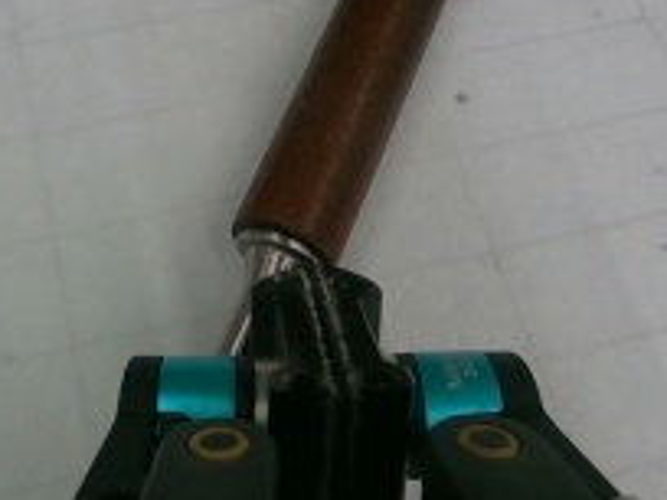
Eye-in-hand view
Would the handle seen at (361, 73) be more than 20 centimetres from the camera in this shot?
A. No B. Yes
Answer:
A.
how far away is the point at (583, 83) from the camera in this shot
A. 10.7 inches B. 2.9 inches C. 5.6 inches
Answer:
C.
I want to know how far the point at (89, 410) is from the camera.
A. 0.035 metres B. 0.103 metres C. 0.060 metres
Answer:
B.
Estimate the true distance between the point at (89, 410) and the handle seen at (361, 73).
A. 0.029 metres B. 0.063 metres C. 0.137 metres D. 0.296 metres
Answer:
B.
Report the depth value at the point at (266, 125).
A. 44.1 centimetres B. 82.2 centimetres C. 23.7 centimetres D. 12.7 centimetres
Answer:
D.
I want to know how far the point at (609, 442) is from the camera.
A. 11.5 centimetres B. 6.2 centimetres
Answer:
A.
